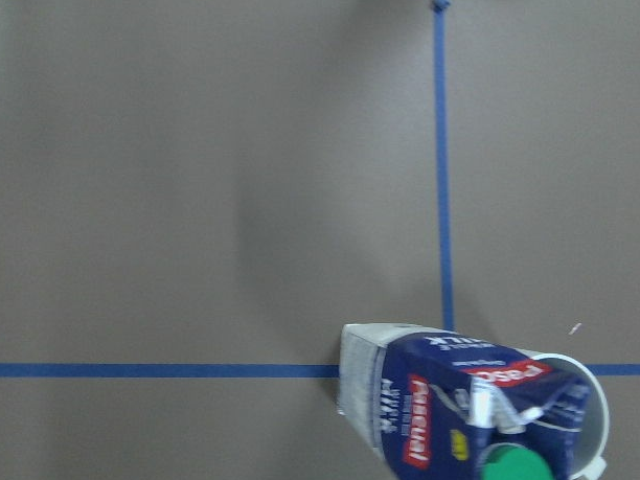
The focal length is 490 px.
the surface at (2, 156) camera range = 36.4 centimetres
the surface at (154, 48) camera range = 39.1 centimetres
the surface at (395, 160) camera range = 41.7 centimetres
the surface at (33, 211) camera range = 36.4 centimetres
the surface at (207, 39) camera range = 40.0 centimetres
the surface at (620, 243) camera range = 44.7 centimetres
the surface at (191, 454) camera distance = 36.5 centimetres
